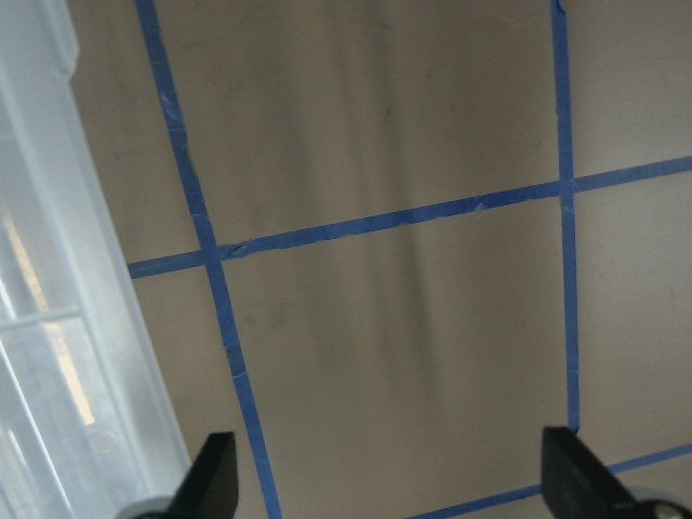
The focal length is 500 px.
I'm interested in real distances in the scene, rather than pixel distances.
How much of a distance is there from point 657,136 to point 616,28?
7.8 cm

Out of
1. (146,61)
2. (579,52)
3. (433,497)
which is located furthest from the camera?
(433,497)

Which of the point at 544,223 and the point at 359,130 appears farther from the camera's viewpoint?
the point at 544,223

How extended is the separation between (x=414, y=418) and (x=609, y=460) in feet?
0.573

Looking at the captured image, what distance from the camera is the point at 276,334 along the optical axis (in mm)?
333

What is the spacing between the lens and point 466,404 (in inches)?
14.61

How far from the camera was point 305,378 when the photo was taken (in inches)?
13.58

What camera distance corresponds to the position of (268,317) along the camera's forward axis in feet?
1.079

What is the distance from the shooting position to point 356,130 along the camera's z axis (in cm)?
30.6

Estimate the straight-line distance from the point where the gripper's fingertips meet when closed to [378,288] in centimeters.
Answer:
18.0

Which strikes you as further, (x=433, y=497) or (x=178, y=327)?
(x=433, y=497)

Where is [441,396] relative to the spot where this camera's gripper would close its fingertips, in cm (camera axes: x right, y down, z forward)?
(5.6, 4.2, 20.6)

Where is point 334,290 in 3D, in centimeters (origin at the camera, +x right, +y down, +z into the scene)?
(-0.9, 2.0, 33.1)

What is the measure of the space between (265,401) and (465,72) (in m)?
0.250

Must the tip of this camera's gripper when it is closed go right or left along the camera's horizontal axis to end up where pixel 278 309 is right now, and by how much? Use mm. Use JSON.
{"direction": "left", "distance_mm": 57}

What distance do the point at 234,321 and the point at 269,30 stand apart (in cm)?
17.7

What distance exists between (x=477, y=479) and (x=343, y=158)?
0.268 meters

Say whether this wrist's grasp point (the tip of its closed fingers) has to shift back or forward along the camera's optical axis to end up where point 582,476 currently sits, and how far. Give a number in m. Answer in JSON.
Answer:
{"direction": "back", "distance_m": 0.042}

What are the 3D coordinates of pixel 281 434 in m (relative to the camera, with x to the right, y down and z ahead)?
(-0.047, 0.123, 0.353)

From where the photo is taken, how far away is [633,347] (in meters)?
0.381

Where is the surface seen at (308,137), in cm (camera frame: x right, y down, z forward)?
(-2.4, -7.3, 30.3)

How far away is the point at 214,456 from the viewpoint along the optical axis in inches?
5.06

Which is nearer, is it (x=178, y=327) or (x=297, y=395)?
(x=178, y=327)

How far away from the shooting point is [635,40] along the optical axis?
0.318 metres

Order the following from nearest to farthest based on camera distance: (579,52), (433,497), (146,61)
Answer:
1. (146,61)
2. (579,52)
3. (433,497)

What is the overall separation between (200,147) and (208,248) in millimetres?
61

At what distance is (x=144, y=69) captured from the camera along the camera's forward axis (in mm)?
279
